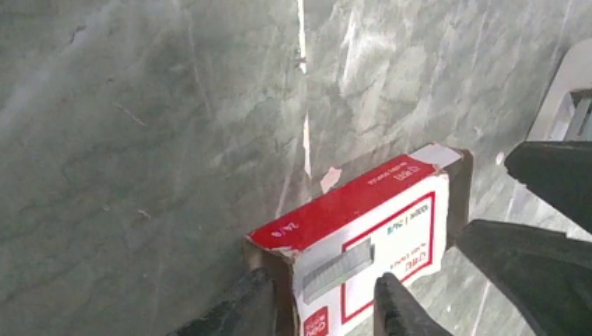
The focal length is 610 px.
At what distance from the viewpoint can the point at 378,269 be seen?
171 mm

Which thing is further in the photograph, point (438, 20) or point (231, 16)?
point (438, 20)

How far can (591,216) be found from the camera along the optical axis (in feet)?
0.680

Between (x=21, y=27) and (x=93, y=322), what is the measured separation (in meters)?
0.060

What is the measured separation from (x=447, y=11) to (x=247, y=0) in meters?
0.084

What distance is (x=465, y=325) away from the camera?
279 millimetres

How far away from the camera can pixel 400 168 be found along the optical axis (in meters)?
0.184

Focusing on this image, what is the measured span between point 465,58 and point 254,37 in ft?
0.326

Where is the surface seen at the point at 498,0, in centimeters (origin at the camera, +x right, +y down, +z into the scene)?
(7.3, -6.0, 21.6)

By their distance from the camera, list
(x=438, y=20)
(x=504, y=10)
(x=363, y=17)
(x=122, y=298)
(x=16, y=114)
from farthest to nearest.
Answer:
1. (x=504, y=10)
2. (x=438, y=20)
3. (x=363, y=17)
4. (x=122, y=298)
5. (x=16, y=114)

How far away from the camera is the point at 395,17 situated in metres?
0.173

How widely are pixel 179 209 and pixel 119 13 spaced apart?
0.043 m

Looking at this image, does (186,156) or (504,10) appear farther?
(504,10)

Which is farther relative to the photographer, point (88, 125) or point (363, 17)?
point (363, 17)

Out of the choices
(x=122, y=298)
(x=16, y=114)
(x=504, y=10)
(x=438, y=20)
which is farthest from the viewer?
(x=504, y=10)

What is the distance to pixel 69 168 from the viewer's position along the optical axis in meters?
0.114

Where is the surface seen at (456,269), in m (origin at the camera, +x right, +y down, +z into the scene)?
(0.070, 0.044, 0.253)

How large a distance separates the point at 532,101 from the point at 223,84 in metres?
0.177

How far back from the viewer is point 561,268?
0.160 metres

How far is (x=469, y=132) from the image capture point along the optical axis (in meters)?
0.227

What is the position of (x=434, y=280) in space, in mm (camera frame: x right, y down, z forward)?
(57, 46, 240)

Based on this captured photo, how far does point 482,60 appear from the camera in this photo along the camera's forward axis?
0.219 m

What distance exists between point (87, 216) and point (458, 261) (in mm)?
174
